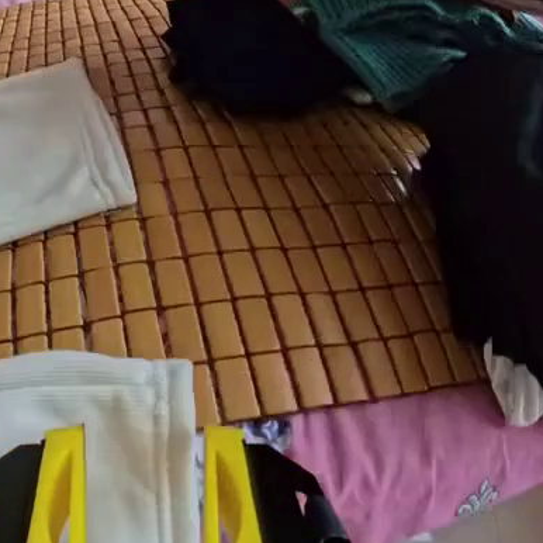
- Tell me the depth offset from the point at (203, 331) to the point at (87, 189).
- 3.9 cm
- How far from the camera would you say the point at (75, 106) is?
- 35.3 cm
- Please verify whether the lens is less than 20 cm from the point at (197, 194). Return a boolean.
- false
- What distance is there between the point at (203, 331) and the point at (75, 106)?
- 26.7 cm
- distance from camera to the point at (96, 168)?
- 30.6 cm
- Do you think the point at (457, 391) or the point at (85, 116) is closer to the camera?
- the point at (457, 391)
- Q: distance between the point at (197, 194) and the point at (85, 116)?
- 14.1 cm
